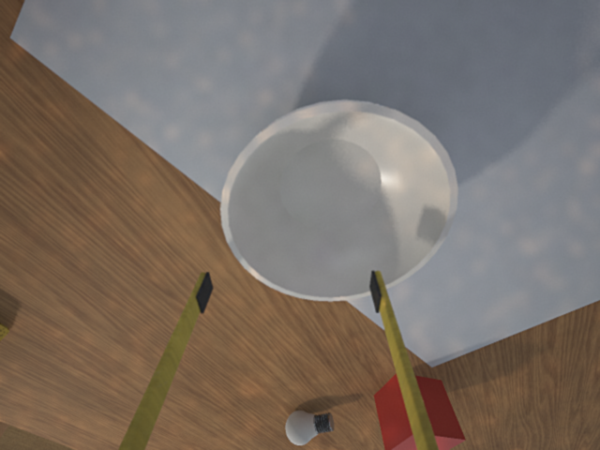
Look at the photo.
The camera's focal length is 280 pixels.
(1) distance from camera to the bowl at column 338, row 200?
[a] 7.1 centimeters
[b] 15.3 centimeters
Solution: b
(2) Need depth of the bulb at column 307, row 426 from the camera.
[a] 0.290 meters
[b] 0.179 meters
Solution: a
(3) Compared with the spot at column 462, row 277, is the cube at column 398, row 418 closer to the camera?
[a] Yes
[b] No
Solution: b
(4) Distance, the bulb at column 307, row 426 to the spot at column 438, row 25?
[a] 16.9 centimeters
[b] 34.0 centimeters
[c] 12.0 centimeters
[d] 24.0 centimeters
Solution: b
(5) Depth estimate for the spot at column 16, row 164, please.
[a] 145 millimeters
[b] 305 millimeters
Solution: a
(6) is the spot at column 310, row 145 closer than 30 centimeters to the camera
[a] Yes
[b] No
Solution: a
